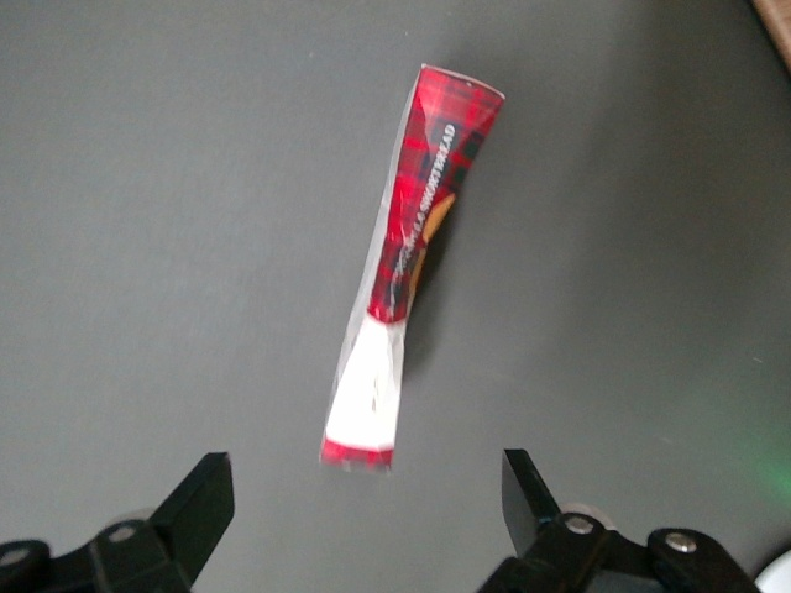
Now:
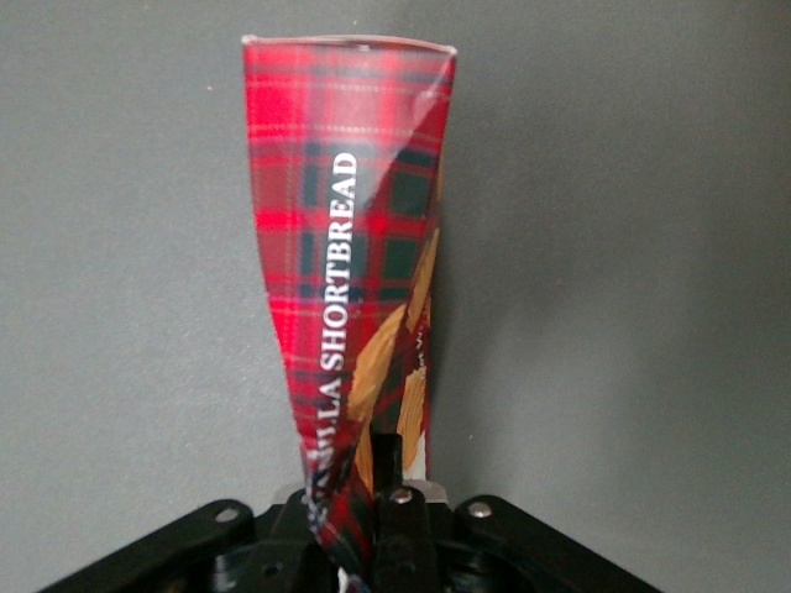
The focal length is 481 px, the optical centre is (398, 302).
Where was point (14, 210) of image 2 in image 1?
[174, 109]
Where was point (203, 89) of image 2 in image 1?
[305, 56]
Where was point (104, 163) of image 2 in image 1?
[236, 90]
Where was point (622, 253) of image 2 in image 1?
[533, 201]
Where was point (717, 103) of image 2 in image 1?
[599, 123]
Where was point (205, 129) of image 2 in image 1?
[303, 81]
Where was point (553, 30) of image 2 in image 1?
[516, 62]
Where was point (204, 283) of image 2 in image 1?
[285, 176]
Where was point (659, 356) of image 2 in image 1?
[545, 266]
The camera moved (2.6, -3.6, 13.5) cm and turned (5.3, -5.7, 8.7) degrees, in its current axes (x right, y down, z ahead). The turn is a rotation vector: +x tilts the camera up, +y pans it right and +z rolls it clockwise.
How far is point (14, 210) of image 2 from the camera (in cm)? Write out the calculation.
Match in image 1: (174, 109)
Lens distortion: small
Without the rotation = (174, 109) rotated by (-5.3, 5.7, -8.7) degrees = (214, 195)
Disparity in x = 214 - 14 = 200 px
Pixels from centre = 214 - 398 = -184 px
Depth = (focal length * move right - pixels from centre * move ahead) / disparity = (481 * 2.6 - (-184) * 13.5) / 200 = (1250.6 - (-2484)) / 200 = 3734.6 / 200 = 18.7 cm
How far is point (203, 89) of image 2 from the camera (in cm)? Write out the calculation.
Match in image 1: (305, 56)
Lens distortion: small
Without the rotation = (305, 56) rotated by (-5.3, 5.7, -8.7) degrees = (326, 125)
Disparity in x = 326 - 203 = 123 px
Pixels from centre = 326 - 398 = -72 px
Depth = (focal length * move right - pixels from centre * move ahead) / disparity = (481 * 2.6 - (-72) * 13.5) / 123 = (1250.6 - (-972)) / 123 = 2222.6 / 123 = 18.1 cm
